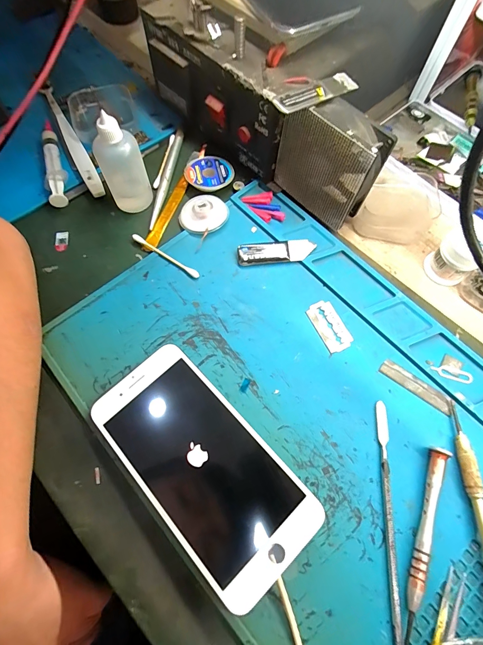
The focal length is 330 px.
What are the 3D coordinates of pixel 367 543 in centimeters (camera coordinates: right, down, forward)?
(8.0, 13.9, 20.7)

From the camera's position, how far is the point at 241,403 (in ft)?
0.79

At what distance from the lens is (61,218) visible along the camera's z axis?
300 mm

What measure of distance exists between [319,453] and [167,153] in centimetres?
30.5

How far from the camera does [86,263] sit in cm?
28.6

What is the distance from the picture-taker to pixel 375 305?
0.27 metres

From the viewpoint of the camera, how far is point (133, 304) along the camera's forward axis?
10.51 inches

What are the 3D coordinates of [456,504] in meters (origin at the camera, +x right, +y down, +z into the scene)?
(0.142, 0.120, 0.215)

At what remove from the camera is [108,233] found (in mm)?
292

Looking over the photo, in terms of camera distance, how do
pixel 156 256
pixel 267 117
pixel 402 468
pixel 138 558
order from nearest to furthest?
pixel 138 558 < pixel 402 468 < pixel 267 117 < pixel 156 256

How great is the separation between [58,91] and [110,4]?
0.10m

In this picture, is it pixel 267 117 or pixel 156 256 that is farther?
pixel 156 256

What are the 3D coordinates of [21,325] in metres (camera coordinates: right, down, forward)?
(-0.149, 0.002, 0.223)

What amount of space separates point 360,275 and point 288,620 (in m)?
0.24

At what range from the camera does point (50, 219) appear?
300mm

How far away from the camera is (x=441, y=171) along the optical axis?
0.32 m

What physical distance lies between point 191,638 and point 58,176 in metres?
0.36

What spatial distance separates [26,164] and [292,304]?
11.45 inches

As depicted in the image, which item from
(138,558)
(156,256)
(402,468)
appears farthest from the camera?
(156,256)

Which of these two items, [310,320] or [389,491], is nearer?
[389,491]

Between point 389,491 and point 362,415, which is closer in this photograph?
point 389,491

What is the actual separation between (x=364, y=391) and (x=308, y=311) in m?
0.07

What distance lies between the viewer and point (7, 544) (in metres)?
0.19
